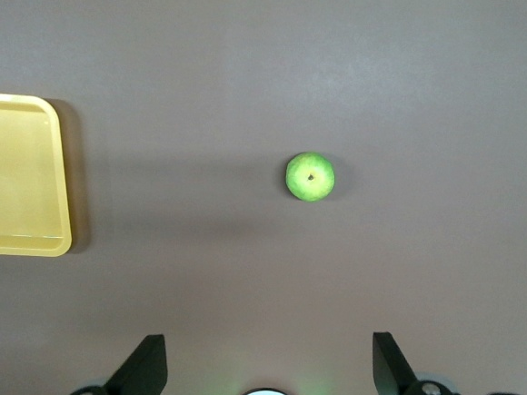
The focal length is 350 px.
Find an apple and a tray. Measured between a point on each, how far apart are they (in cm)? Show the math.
Apple: pixel (310, 175), depth ≈ 53.2 cm
Tray: pixel (31, 173), depth ≈ 58.9 cm
Offset in the image plane ≈ 46.9 cm
Depth offset = 58.9 − 53.2 = 5.7 cm
Total distance = √(offset in the image plane² + depth offset²) = √(46.9² + 5.7²) = 47.2 cm
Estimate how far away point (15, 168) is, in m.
0.587
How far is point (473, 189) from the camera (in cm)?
61.0
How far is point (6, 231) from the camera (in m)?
0.616
